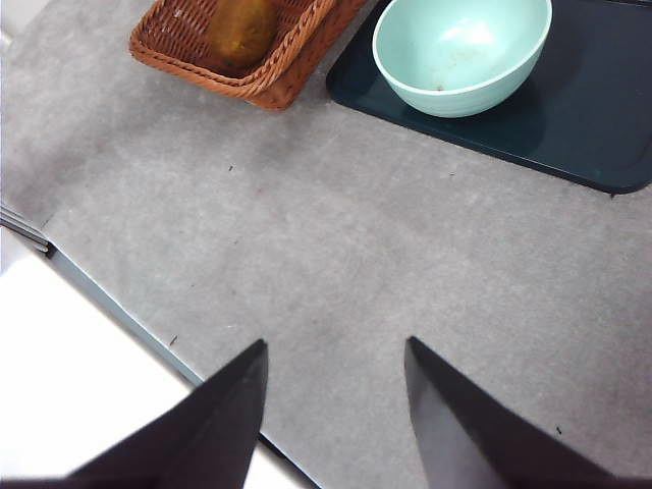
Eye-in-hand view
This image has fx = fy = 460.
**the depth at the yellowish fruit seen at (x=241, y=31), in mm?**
approx. 417 mm

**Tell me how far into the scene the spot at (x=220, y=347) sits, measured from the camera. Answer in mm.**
approx. 347 mm

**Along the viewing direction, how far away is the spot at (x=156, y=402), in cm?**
approx. 34.4 cm

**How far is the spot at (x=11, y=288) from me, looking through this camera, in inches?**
approx. 17.6 in

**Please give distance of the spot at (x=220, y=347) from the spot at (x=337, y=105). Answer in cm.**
approx. 22.8 cm

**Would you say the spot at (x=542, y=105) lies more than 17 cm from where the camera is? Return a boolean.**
true

